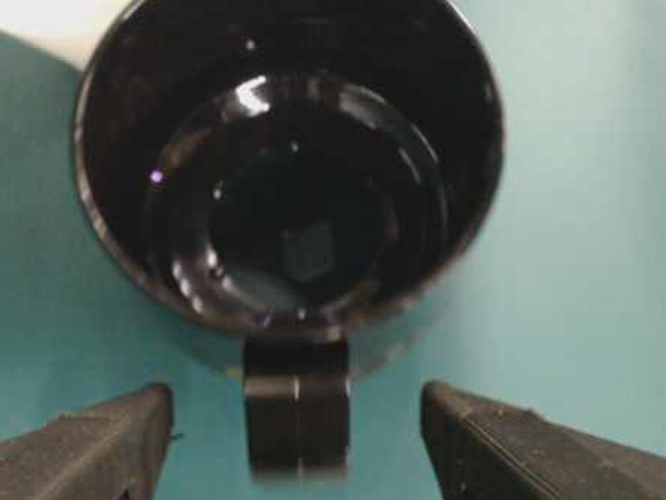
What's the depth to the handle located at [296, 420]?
5.8 inches
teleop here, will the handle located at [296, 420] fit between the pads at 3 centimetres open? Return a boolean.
true
